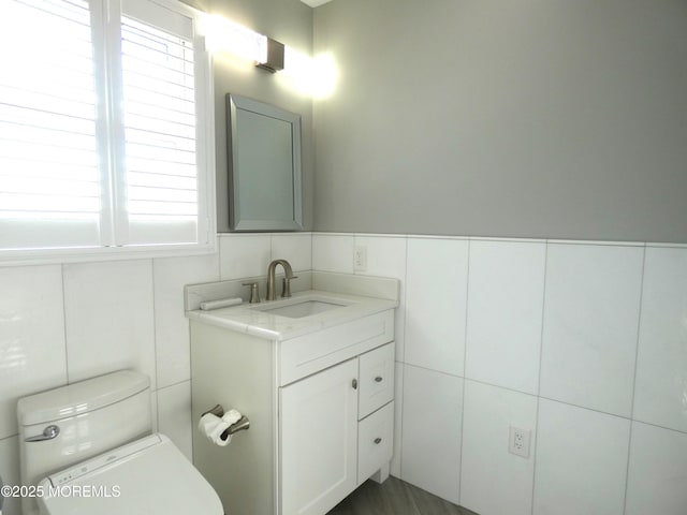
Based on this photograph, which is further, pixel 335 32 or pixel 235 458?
pixel 335 32

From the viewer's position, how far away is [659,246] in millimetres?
1247

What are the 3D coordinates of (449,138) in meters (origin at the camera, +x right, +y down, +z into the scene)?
(0.45, -0.51, 1.66)

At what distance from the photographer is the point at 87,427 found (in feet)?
3.81

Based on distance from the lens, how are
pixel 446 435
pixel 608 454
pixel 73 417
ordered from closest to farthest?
pixel 73 417
pixel 608 454
pixel 446 435

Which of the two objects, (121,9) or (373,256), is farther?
(373,256)

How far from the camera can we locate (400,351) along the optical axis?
6.05 feet

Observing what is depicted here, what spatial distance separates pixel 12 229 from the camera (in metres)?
1.12

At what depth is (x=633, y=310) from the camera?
4.26 feet

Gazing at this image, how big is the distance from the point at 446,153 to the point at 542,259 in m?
0.59

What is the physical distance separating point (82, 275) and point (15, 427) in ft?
1.60

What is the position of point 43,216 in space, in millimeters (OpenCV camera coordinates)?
(-911, -126, 1176)

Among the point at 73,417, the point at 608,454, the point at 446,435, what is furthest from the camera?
the point at 446,435

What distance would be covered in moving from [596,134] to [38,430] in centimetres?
196

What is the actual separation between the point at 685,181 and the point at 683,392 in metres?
0.67

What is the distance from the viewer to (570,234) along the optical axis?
55.3 inches

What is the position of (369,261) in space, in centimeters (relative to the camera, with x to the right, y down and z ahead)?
(13, 2, 194)

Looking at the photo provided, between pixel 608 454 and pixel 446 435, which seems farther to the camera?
pixel 446 435

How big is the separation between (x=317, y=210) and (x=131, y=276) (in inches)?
40.2

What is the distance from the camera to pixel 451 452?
1707mm

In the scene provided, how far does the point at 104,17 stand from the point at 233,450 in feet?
5.10

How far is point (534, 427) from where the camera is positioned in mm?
1503

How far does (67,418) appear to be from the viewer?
1120mm
